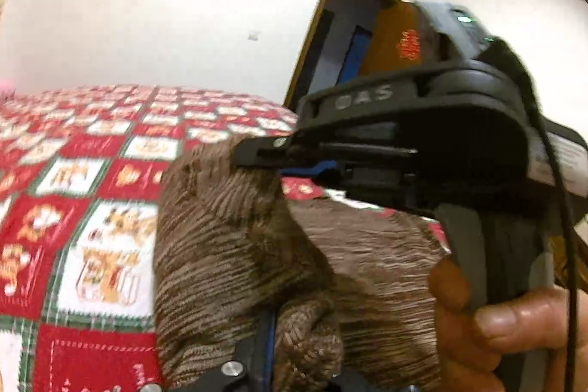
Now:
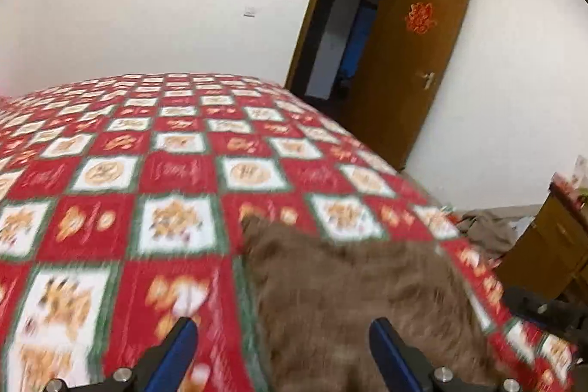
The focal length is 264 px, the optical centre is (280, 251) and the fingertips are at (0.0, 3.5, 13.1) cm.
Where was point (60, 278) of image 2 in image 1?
[122, 208]
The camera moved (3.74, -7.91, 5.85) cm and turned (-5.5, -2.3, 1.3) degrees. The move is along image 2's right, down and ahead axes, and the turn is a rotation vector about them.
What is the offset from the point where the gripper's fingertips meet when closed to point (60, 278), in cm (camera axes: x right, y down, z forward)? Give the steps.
Match in image 1: (122, 208)
Lens distortion: too large to triangulate
Depth by eye ≈ 15.6 cm
Right of the camera ≈ -17.7 cm
Down from the camera ≈ 2.2 cm
Offset = (right, down, depth) - fingertips = (-17.7, 2.2, 15.6) - (0.0, 3.5, 13.1) = (-17.7, -1.3, 2.5) cm
Between the fingers? no
